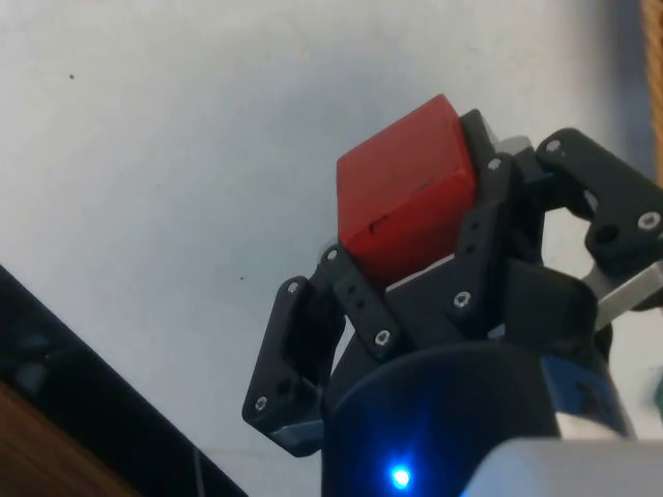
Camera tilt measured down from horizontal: 46 deg
